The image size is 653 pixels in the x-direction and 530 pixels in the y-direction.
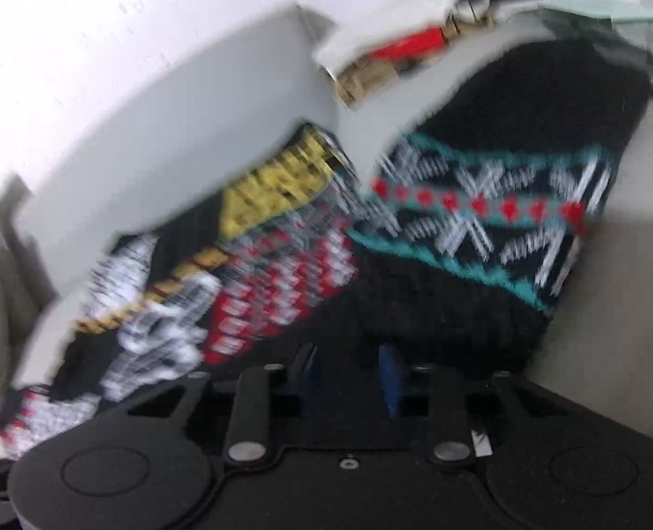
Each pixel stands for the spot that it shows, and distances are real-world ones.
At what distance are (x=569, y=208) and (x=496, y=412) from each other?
12.4 centimetres

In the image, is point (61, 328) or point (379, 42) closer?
point (379, 42)

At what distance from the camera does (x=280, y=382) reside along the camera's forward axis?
0.288ft

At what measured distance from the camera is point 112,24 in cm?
48.0

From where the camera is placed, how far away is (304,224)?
36.7 centimetres

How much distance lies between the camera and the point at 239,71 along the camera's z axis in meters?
0.491

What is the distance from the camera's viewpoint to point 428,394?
77 mm

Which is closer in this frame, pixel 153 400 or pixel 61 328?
pixel 153 400

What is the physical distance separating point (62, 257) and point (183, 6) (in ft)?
2.010

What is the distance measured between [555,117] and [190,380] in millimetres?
237

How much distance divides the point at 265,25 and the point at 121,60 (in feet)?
1.121

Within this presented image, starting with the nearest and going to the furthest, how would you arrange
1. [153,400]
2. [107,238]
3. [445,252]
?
[153,400]
[445,252]
[107,238]

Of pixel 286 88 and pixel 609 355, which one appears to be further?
pixel 286 88

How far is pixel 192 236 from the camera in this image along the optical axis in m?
0.465

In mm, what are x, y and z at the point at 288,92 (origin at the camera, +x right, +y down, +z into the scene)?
(-64, -273, 503)

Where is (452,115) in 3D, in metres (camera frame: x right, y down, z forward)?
(0.092, -0.112, 0.229)

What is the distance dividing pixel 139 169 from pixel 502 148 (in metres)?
0.603

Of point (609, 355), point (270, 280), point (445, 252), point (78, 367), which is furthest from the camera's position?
point (78, 367)

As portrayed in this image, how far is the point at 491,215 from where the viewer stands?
0.174 metres

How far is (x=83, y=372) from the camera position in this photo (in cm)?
36.8

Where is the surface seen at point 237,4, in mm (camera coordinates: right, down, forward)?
(-178, -487, 501)

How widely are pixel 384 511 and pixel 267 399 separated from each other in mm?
39

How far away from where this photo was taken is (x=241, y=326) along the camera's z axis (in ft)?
0.924
